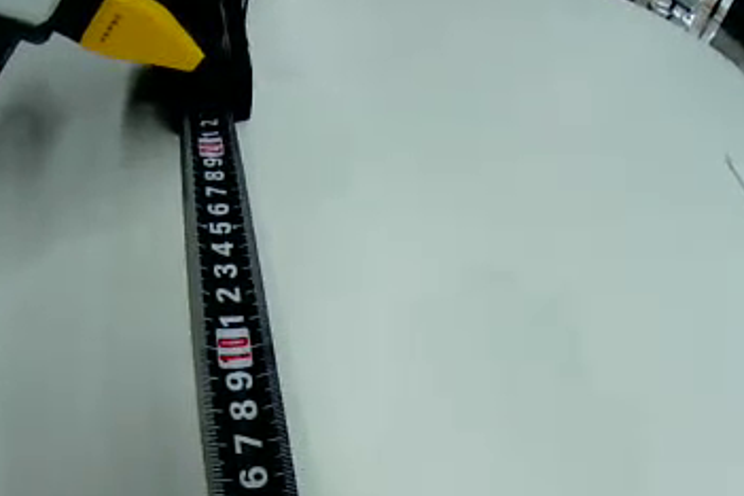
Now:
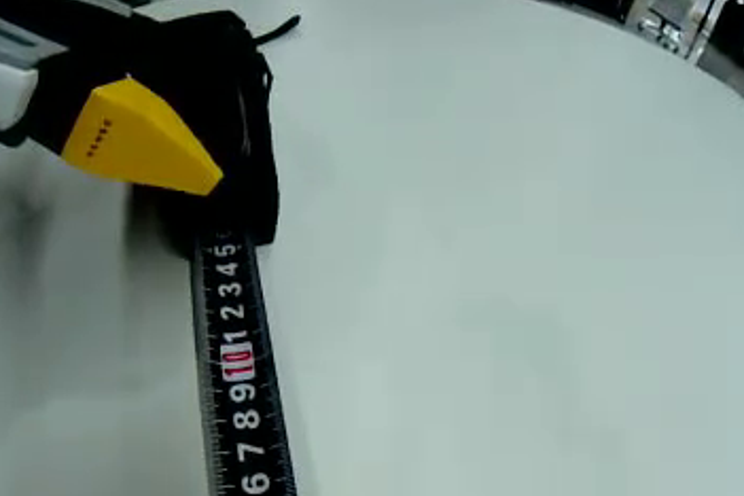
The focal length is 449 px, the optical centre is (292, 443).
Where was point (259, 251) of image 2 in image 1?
[237, 125]
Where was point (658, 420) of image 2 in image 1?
[606, 264]
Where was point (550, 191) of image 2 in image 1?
[501, 92]
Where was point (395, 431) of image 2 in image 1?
[346, 242]
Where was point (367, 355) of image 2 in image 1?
[323, 190]
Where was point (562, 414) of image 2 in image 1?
[505, 243]
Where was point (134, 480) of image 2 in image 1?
[117, 287]
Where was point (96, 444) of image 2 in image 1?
[87, 265]
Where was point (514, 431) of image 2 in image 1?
[457, 249]
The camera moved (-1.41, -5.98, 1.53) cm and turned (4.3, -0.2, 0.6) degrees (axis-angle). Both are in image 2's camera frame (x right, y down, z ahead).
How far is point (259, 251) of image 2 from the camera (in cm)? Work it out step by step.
Match in image 1: (237, 125)
Lens distortion: too large to triangulate
Depth ≈ 16.8 cm
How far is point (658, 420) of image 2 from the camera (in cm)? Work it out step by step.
Match in image 1: (606, 264)
Lens distortion: too large to triangulate
Depth ≈ 14.2 cm
